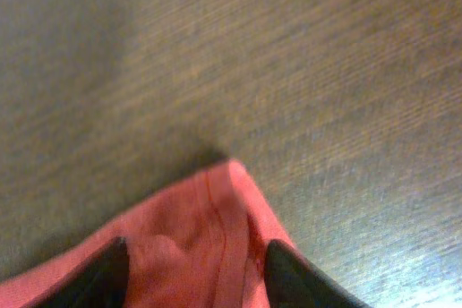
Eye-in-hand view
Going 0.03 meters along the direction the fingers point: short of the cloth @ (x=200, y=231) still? no
